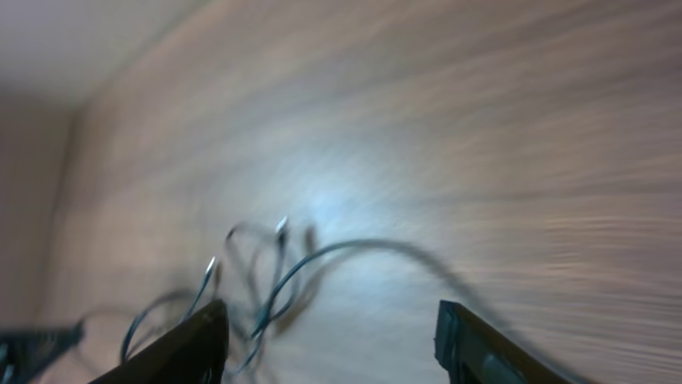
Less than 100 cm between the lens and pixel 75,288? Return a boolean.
true
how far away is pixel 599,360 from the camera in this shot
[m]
0.169 m
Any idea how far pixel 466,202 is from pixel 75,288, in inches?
27.7 in
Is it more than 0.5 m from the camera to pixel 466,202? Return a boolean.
false
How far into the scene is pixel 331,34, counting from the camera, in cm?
32.8 cm
